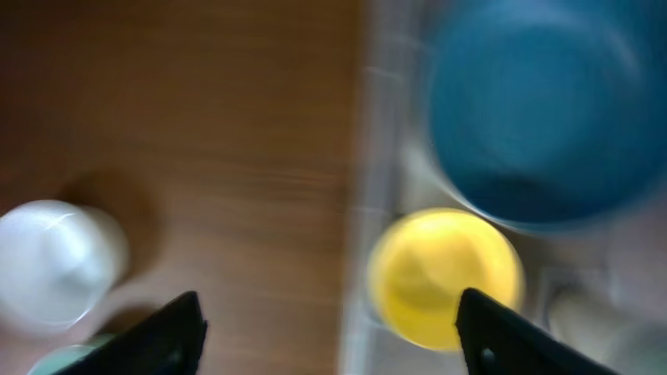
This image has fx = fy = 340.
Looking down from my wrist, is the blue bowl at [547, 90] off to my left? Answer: No
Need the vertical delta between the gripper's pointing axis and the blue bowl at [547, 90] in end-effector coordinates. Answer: Up by 20 millimetres
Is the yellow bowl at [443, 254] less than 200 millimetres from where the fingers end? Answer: No
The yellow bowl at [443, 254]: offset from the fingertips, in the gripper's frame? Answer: Right by 108 millimetres, down by 134 millimetres, forward by 201 millimetres
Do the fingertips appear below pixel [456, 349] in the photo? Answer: No
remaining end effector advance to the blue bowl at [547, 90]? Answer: Approximately 232 millimetres
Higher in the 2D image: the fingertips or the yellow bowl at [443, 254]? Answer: The yellow bowl at [443, 254]
